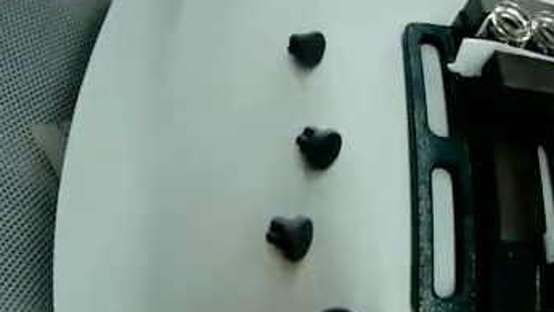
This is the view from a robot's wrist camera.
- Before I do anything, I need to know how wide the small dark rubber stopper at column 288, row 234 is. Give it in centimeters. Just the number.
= 1.8
